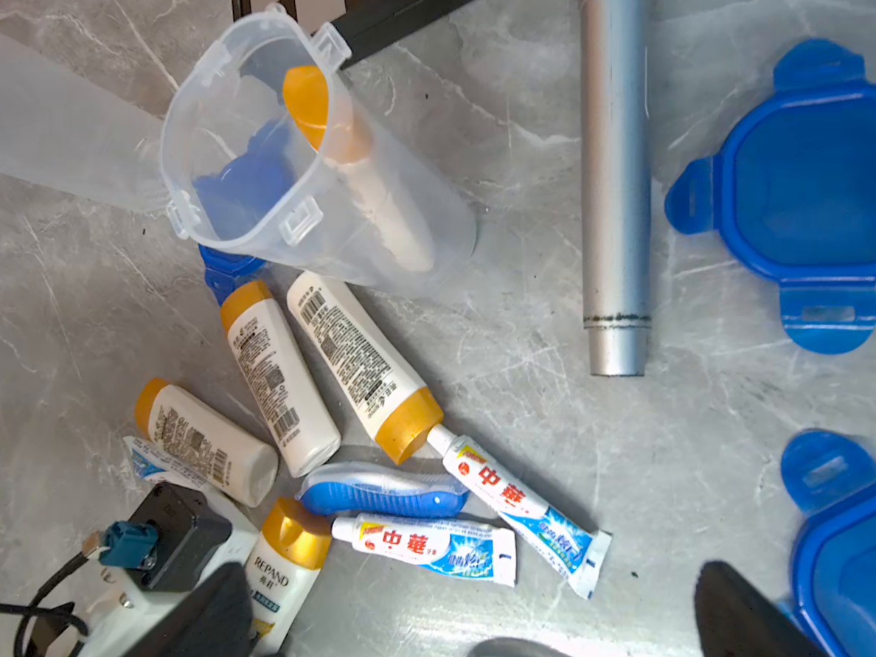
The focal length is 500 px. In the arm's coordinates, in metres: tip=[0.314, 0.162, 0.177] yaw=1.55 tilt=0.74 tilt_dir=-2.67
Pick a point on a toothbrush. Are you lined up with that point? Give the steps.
Toothbrush: at (385, 492)
Where the gripper would land if lowered vertically: (606, 473)
Gap right in the picture ≈ -0.117 m
Gap up in the picture ≈ -0.014 m
Picture right, in the arm's axes = (cos(yaw), sin(yaw)) = (cos(1.55), sin(1.55)) = (0.021, 1.000)
Picture up, in the arm's axes = (-sin(yaw), cos(yaw)) = (-1.000, 0.021)
Move = gap right × picture right + gap up × picture up = -0.117 × (0.021, 1.000) + (-0.014) × (-1.000, 0.021) = (0.012, -0.117) m
Goal = tip + move = (0.314, 0.162) + (0.012, -0.117) = (0.326, 0.045) m
Length of the move = √(0.012² + (-0.117)²) = 0.118 m
Lined up (within 0.02 m)? 0.118 ≥ 0.02, so no
